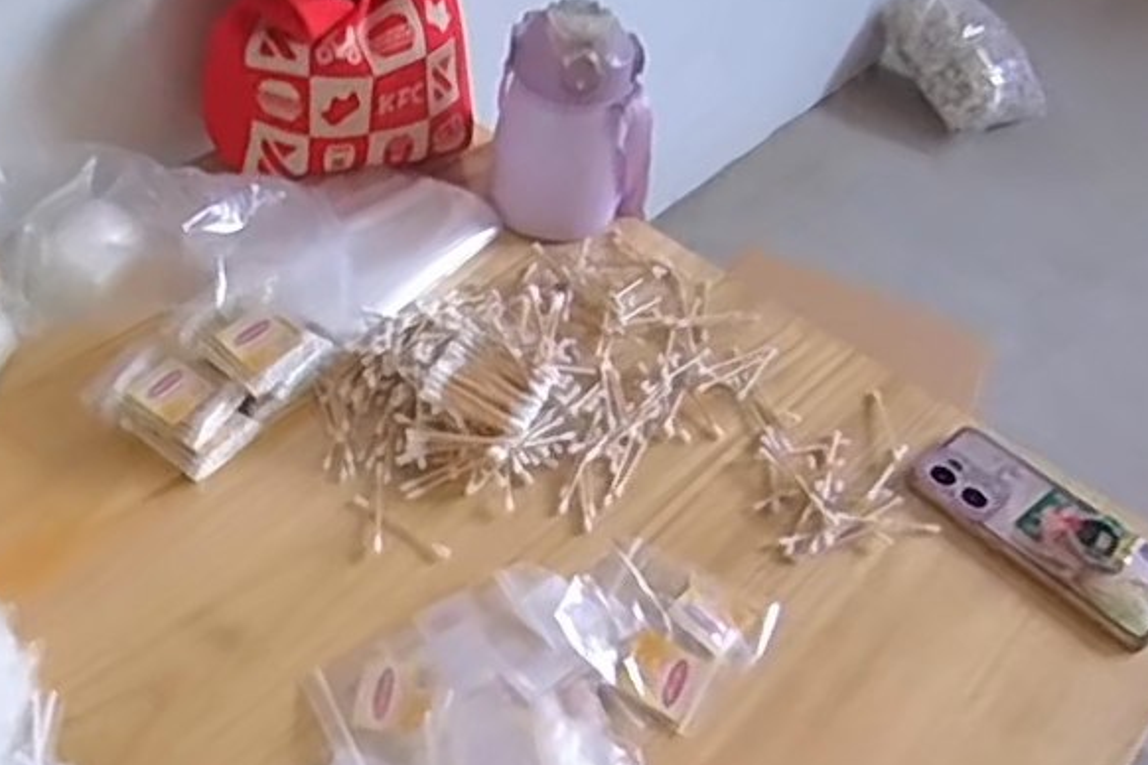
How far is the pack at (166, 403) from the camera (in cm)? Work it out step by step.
Edge pixels: (117, 363), (239, 452)
Actual size ~ 9.7 cm
Apparent size = sqrt((239 - 117)**2 + (452 - 363)**2) = 151 px
Focal length ~ 1160 px
Distance from the camera = focal length * actual size / apparent size = 1160 * 9.7 / 151 = 74.5 cm
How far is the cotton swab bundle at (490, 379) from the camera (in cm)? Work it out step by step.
Edge pixels: (437, 357), (536, 418)
Actual size ~ 7.6 cm
Apparent size = sqrt((536 - 437)**2 + (418 - 357)**2) = 116 px
Distance from the camera = focal length * actual size / apparent size = 1160 * 7.6 / 116 = 76.0 cm
